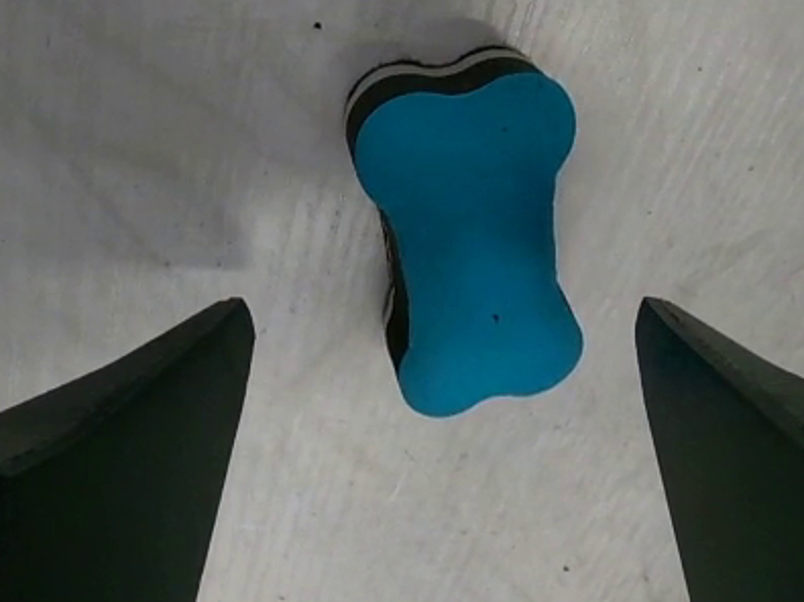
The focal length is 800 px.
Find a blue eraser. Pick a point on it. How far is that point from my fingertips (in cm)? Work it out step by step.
Where the fingertips would meet: at (442, 314), depth ≈ 14.9 cm
Blue eraser: at (461, 143), depth ≈ 13.8 cm
Ahead = object depth - fingertip depth = 13.8 - 14.9 = -1.1 cm
Right of the fingertips ≈ 0.3 cm
Down from the fingertips ≈ -3.1 cm
Straight-line distance = sqrt(ahead^2 + right^2 + down^2) = sqrt((-1.1)^2 + 0.3^2 + (-3.1)^2) = 3.3 cm
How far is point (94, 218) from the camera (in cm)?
15.0
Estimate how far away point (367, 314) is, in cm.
17.5
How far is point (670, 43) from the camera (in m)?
0.160
